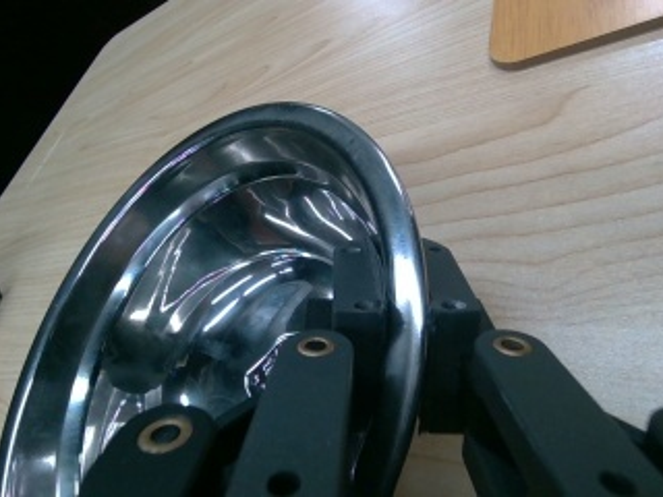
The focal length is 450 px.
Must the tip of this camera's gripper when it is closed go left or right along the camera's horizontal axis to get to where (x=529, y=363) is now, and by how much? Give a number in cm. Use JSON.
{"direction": "right", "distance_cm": 1.6}

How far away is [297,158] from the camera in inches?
6.10

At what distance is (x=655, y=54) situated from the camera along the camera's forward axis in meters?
0.139

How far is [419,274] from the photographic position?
3.24 inches

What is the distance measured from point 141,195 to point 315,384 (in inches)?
5.63

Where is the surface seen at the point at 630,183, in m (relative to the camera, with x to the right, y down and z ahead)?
(0.085, -0.019, 0.124)

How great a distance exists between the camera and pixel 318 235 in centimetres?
16.0

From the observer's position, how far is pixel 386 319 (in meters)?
0.080

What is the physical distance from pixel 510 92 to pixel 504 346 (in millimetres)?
127

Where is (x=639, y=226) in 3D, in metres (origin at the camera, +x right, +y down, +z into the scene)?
(0.083, -0.006, 0.117)

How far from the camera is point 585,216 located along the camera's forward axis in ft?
0.415

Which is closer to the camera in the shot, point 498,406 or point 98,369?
point 498,406

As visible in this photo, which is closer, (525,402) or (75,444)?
(525,402)

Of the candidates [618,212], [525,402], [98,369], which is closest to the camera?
[525,402]

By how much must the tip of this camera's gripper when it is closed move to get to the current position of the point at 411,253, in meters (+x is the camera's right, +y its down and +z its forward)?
(0.001, -0.008, -0.027)

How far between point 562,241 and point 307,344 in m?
0.090

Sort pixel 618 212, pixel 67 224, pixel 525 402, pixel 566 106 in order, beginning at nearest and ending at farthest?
pixel 525 402 → pixel 618 212 → pixel 566 106 → pixel 67 224

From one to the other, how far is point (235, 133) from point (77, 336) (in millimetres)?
98

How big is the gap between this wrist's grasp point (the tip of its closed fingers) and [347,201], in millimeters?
39

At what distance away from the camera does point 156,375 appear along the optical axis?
0.568 feet

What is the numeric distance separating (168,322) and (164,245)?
31 millimetres

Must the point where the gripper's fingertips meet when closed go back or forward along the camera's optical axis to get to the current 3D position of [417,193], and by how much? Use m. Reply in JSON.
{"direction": "forward", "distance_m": 0.056}

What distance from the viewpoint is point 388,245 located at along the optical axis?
8.7 cm

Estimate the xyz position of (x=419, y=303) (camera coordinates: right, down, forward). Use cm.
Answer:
(1.6, 1.0, 7.9)

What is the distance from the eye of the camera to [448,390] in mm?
79
